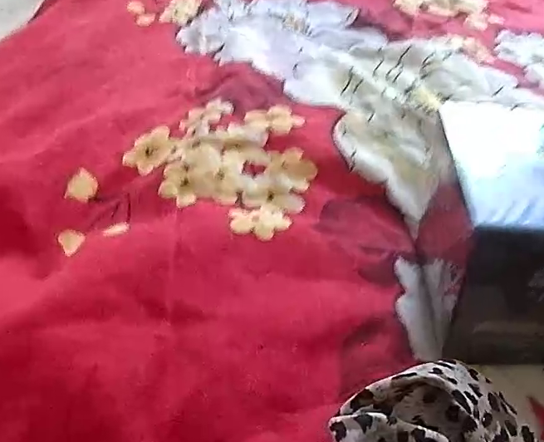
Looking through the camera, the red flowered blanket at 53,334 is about 16.7 cm away.
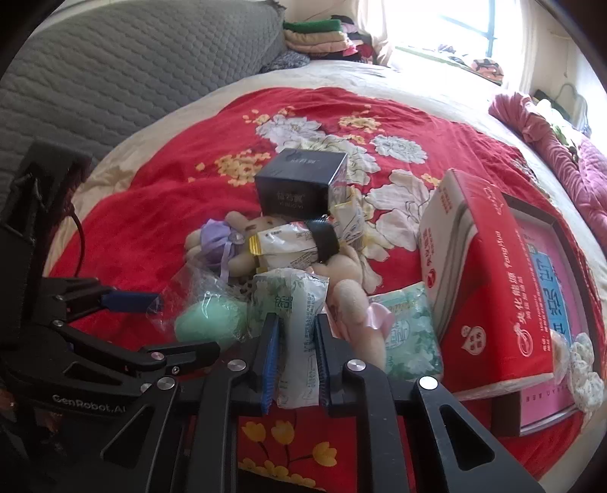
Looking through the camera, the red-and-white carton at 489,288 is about 10.1 cm away.
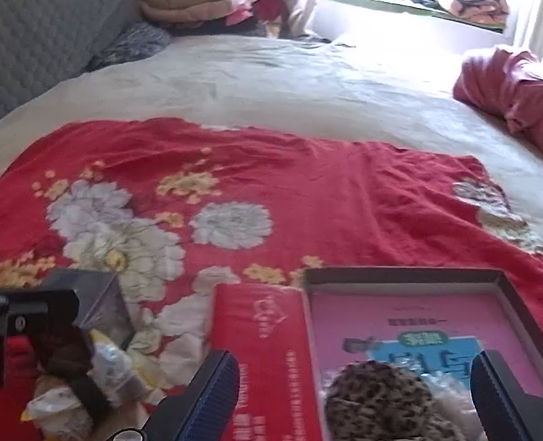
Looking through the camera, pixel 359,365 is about 26.0 cm away.
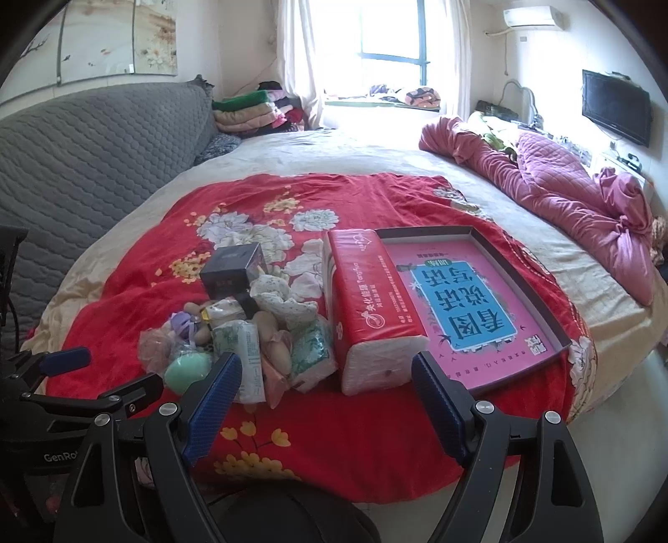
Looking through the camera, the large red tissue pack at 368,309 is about 22.6 cm away.
